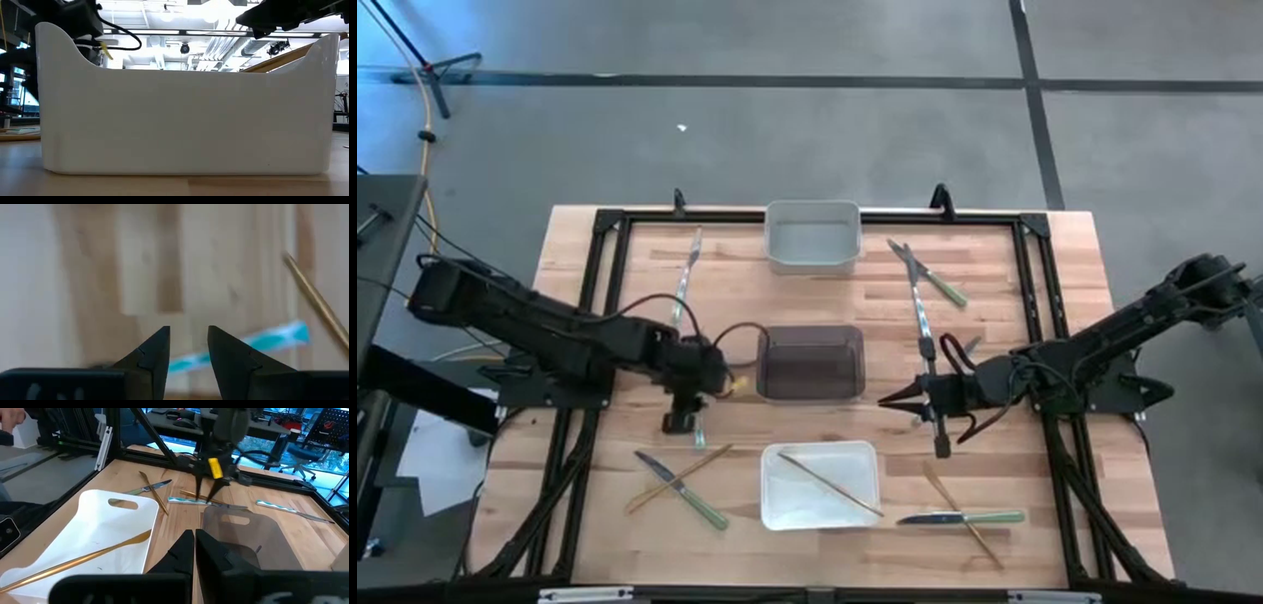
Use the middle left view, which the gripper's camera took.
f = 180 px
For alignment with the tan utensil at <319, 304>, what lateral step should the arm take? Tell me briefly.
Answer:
10.1 cm to the right, approximately.
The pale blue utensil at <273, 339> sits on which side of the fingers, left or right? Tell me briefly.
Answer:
The answer is right.
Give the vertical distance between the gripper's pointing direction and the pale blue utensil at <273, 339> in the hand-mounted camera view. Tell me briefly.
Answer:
Target offset 1.6 cm down.
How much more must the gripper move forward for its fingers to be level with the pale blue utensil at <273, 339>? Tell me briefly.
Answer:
2.0 cm along the approach axis.
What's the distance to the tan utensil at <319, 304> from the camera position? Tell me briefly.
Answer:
About 13.5 cm.
